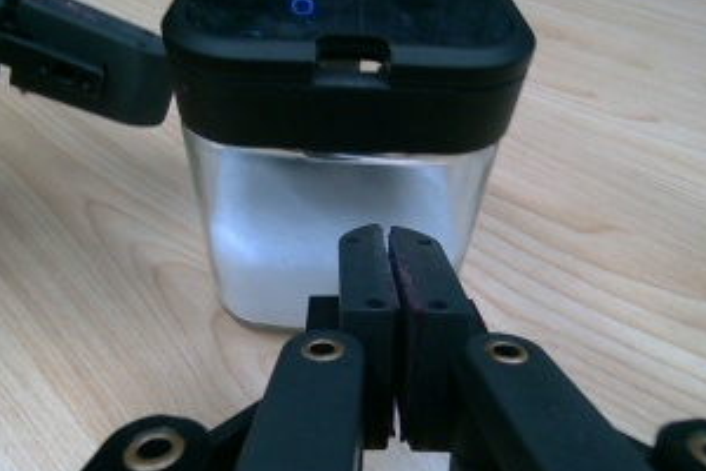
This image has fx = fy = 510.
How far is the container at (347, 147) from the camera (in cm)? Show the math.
True span ~ 6.6 cm
Opposite edges: (187, 148), (495, 148)
Span in the image = 495 - 187 = 308 px
Depth = focal length * true span / span in the image = 510 * 6.6 / 308 = 10.9 cm
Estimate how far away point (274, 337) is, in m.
0.151
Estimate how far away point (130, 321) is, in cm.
15.3
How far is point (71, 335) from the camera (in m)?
0.149
